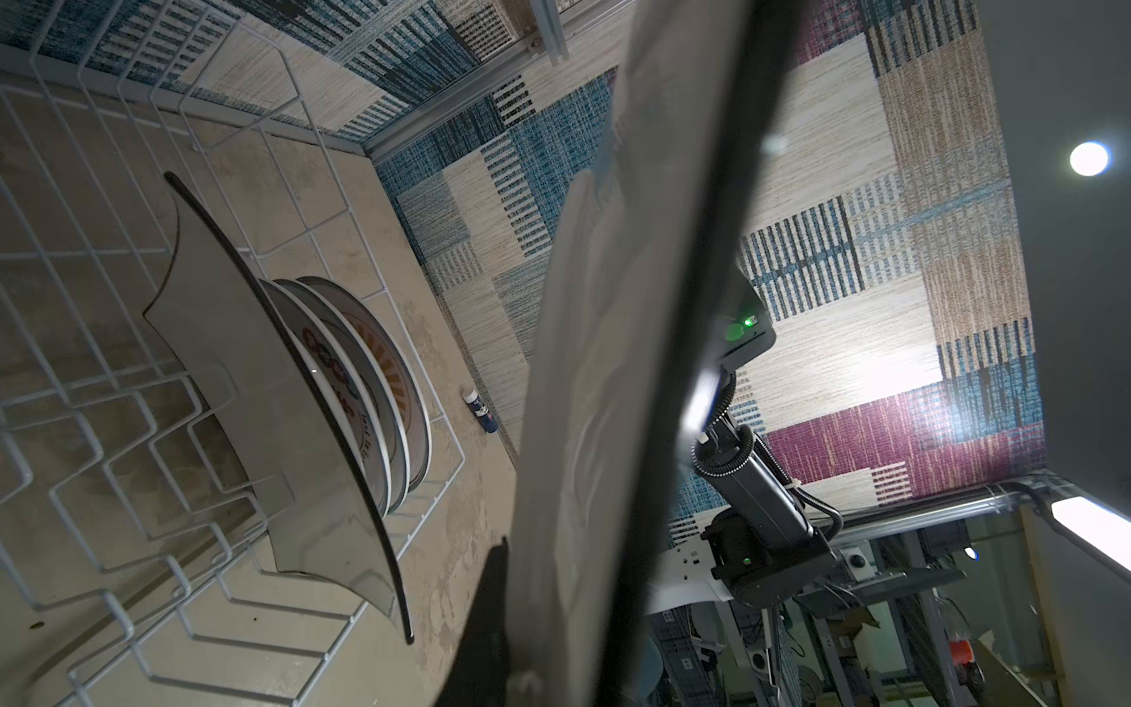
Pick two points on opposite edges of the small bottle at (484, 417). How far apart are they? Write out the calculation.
Real size ~ 9.2 cm
Edge pixels: (469, 392), (494, 432)
Size in pixels = sqrt((494 - 469)**2 + (432 - 392)**2) = 47 px
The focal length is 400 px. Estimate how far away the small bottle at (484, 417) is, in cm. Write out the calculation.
Distance = focal length * real size / size in pixels = 400 * 9.2 / 47 = 78.3 cm
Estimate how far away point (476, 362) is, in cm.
85.9
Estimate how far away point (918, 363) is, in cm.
71.3
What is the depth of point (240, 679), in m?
0.29
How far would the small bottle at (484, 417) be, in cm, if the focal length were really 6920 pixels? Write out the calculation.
Distance = focal length * real size / size in pixels = 6920 * 9.2 / 47 = 1354.6 cm
